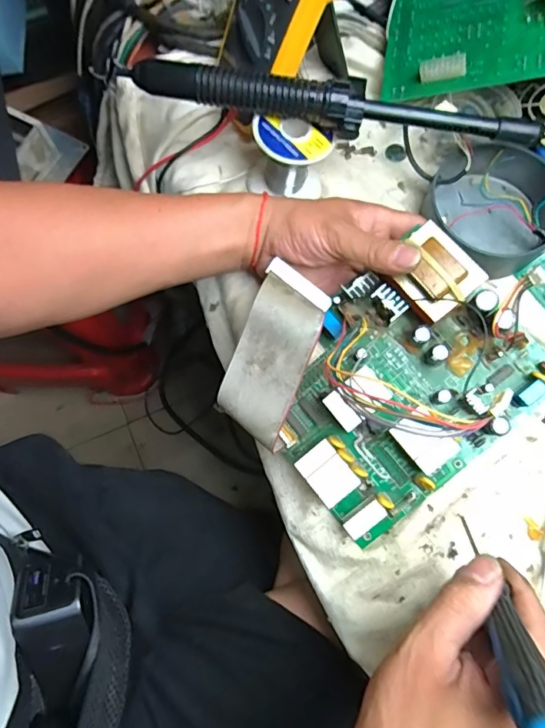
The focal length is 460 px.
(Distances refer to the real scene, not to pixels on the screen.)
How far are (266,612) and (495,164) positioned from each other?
44.4 cm

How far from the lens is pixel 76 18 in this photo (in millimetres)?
530

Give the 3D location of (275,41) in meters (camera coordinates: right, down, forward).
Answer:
(0.002, -0.251, 0.361)

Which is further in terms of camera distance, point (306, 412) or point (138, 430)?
point (138, 430)

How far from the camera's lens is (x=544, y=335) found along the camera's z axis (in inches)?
15.08

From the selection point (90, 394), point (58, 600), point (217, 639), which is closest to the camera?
point (58, 600)

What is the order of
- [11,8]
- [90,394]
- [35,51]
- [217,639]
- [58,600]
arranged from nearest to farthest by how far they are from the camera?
[58,600] → [217,639] → [11,8] → [35,51] → [90,394]

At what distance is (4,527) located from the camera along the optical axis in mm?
392

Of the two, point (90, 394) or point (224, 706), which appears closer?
point (224, 706)

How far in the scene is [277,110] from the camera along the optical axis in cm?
35.3

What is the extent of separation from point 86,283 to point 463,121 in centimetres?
30.0

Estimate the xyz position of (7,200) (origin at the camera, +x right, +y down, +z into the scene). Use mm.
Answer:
(-158, -97, 273)

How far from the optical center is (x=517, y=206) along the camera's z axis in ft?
1.244

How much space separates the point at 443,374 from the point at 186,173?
11.20 inches

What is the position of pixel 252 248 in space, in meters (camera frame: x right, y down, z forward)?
(-0.016, -0.089, 0.356)

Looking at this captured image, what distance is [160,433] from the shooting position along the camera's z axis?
1013mm

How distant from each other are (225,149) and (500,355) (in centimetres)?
29.4

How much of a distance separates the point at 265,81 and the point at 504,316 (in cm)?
24.0

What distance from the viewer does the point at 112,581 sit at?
1.349 ft

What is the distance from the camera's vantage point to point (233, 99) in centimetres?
34.9

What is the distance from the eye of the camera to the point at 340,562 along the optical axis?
1.132 feet

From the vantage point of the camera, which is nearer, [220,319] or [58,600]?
[58,600]

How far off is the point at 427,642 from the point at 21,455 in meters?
0.382
